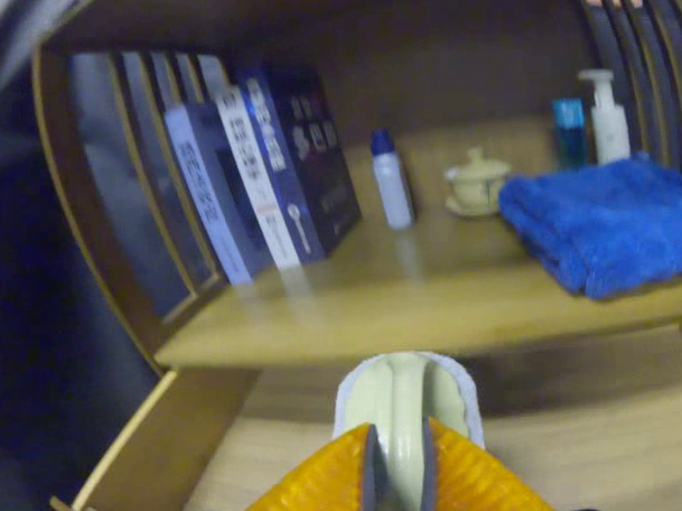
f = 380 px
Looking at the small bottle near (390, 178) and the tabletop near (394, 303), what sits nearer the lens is the tabletop.
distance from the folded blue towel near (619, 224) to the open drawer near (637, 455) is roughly 21.4 cm
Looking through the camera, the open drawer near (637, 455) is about 18.9 cm away.
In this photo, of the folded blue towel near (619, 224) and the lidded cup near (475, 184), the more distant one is the lidded cup.
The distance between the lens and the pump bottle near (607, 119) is 34.9 cm.
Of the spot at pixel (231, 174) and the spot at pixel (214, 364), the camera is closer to the spot at pixel (214, 364).
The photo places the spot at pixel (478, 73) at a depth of 44.0 cm.
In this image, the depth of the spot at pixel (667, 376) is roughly 24.0 cm.
